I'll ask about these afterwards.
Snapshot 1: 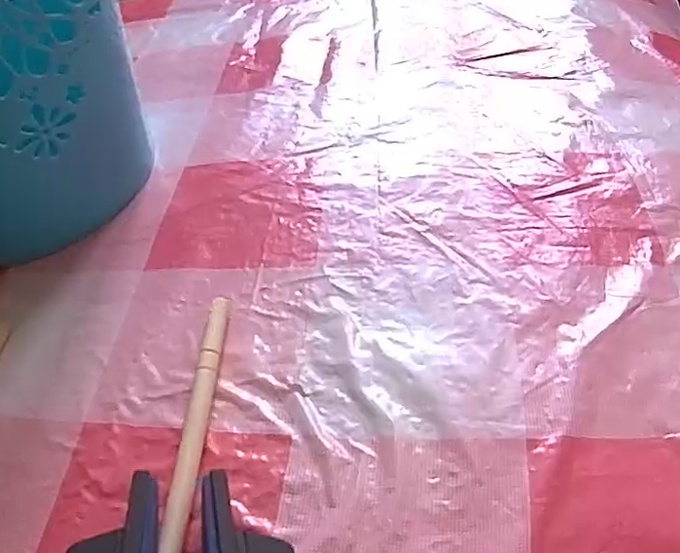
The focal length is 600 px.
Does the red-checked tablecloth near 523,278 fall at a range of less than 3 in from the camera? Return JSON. {"estimate": false}
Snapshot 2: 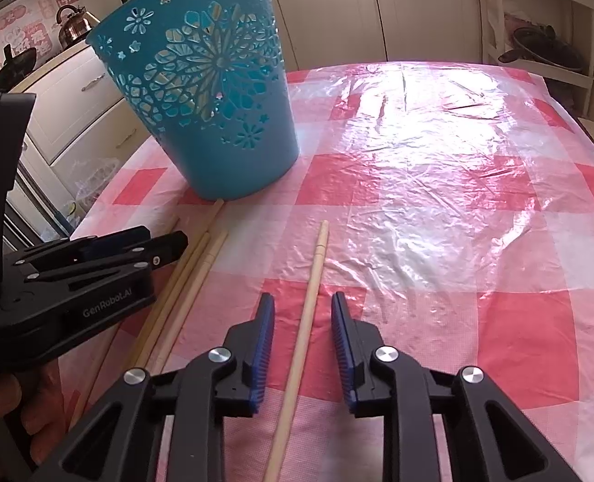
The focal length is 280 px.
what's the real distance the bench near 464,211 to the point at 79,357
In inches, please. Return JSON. {"estimate_in": 11.0}
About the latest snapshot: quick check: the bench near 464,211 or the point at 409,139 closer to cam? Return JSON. {"estimate": "bench near 464,211"}
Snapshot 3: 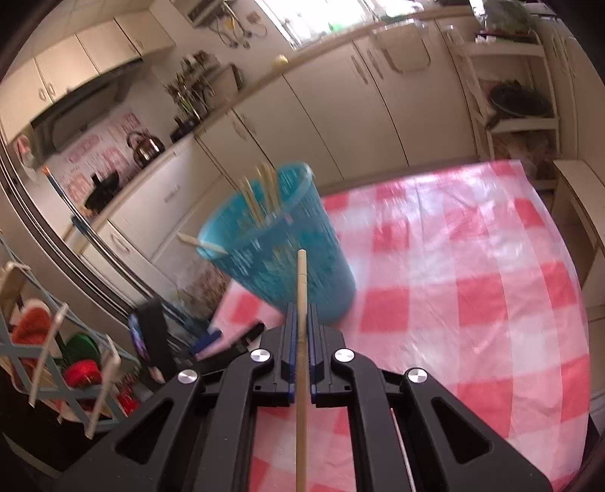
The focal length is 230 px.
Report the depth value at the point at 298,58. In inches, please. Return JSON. {"estimate_in": 30.6}
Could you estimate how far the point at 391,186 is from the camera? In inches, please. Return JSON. {"estimate_in": 15.0}
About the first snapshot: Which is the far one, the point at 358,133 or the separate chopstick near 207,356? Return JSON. {"estimate": "point at 358,133"}
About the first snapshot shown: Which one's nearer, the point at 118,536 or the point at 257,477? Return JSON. {"estimate": "point at 118,536"}
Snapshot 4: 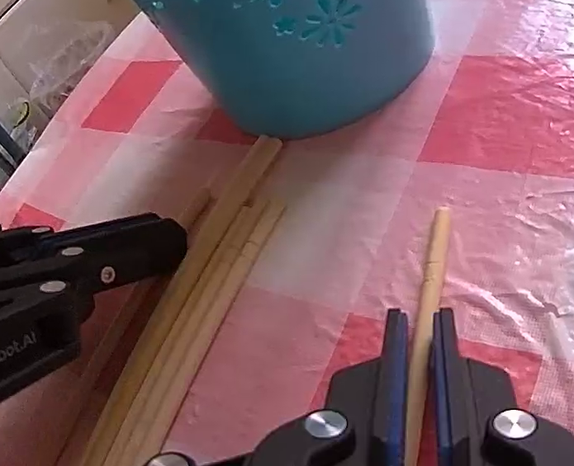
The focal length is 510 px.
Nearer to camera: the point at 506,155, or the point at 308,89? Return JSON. {"estimate": "point at 506,155"}
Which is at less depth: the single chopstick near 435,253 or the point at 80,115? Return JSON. {"estimate": "single chopstick near 435,253"}
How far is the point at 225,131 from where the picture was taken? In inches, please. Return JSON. {"estimate_in": 8.8}
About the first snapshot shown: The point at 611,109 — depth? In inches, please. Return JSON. {"estimate_in": 8.9}
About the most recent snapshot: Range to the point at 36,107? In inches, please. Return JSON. {"estimate_in": 36.5}
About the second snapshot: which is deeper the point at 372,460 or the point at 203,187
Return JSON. {"estimate": "point at 203,187"}
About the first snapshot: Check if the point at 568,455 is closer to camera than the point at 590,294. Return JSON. {"estimate": true}
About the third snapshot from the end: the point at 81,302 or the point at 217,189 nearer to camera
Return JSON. {"estimate": "point at 81,302"}
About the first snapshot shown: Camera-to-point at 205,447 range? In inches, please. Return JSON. {"estimate_in": 5.4}
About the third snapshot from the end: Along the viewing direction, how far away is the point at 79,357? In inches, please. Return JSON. {"estimate_in": 5.8}
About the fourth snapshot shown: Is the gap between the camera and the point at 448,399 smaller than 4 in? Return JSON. {"estimate": true}
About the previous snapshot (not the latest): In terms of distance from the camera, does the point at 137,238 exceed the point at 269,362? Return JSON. {"estimate": true}
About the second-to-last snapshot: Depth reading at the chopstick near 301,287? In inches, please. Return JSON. {"estimate_in": 5.6}
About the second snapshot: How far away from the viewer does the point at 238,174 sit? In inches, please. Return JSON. {"estimate_in": 7.6}
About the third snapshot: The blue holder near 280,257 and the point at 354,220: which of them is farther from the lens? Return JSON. {"estimate": "point at 354,220"}
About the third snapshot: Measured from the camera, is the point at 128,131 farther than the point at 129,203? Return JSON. {"estimate": true}
